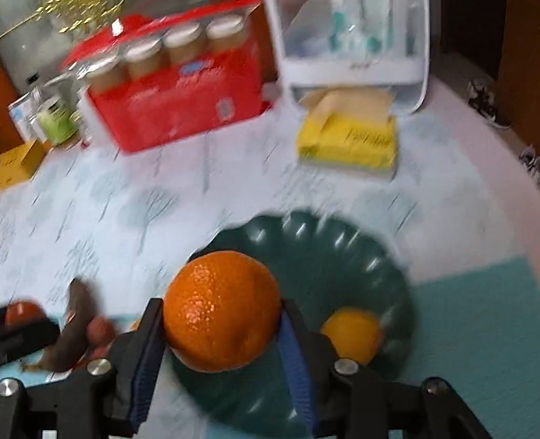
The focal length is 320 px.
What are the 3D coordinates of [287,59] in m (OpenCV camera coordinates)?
(0.034, -0.243, 0.442)

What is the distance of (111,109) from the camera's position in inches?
17.64

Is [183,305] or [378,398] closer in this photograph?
[378,398]

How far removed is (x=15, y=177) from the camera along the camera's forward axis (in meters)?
0.55

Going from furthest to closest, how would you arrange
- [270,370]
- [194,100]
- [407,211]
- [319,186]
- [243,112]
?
1. [243,112]
2. [194,100]
3. [319,186]
4. [407,211]
5. [270,370]

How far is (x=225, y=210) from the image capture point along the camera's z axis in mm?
412

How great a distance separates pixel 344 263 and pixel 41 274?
418 millimetres

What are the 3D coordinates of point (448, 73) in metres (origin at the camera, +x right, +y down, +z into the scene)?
(1.545, -1.192, 2.152)

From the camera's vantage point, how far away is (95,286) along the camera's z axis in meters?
0.35

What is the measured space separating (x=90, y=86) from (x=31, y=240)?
281 mm

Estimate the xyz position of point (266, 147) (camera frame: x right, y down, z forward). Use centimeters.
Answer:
(-0.4, -11.3, 49.0)

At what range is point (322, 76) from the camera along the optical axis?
0.45m

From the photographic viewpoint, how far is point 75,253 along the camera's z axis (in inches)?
15.50

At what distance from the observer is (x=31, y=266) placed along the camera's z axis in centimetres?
38.7

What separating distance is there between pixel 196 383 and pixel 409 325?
0.20 metres

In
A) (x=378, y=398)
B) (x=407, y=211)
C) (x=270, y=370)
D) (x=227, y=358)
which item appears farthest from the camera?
(x=407, y=211)

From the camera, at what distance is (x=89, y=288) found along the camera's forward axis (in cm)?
35.1

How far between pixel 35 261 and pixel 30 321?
0.38 metres

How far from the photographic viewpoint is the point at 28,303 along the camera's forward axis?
0.13 metres

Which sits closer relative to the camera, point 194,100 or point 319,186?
point 319,186

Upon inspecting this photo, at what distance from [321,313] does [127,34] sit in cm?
46.8

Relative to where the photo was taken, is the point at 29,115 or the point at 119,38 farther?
the point at 29,115

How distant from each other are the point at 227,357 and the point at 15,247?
53.2cm
